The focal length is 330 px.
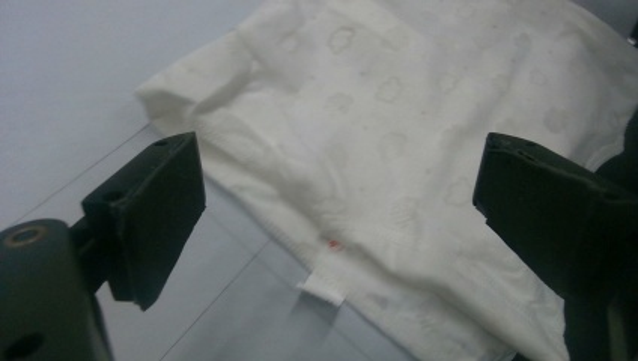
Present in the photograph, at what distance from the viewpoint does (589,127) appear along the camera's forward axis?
0.216 metres

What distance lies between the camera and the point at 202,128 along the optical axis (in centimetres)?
17.2

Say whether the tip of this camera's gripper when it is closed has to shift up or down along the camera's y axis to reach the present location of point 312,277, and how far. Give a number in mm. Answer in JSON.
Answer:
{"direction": "down", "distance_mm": 52}

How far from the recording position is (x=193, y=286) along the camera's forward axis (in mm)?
151

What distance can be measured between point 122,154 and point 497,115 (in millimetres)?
222

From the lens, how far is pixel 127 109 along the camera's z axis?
18.1 cm

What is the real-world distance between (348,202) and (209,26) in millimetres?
143

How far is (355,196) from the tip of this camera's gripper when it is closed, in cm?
7.2

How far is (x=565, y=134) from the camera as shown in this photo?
0.208 meters

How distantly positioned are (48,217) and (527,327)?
0.237m

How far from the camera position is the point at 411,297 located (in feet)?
0.526

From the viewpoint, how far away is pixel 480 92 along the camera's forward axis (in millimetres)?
213

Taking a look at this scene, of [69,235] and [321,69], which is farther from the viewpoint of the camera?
[321,69]

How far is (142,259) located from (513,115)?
22.2 cm

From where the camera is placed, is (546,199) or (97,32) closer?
(546,199)

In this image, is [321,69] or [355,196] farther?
[321,69]

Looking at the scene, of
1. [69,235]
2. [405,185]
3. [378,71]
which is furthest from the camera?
[378,71]

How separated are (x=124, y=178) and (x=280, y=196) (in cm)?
10.2

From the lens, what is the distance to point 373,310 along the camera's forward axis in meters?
0.156

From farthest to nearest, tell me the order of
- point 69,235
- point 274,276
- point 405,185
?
point 405,185 → point 274,276 → point 69,235

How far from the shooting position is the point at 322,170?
0.589 ft

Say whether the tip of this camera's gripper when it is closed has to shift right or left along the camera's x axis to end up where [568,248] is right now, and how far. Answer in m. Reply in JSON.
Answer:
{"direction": "right", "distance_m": 0.049}

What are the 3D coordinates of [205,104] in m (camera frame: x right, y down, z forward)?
(-0.057, -0.039, 0.165)

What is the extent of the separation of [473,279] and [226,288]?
12.3 centimetres

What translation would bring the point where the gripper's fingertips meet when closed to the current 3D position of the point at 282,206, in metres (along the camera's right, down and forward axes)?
(-0.024, 0.018, 0.061)

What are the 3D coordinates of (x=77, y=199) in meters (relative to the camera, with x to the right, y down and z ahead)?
(-0.118, 0.009, 0.159)

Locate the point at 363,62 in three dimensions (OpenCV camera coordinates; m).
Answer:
(0.028, -0.075, 0.207)
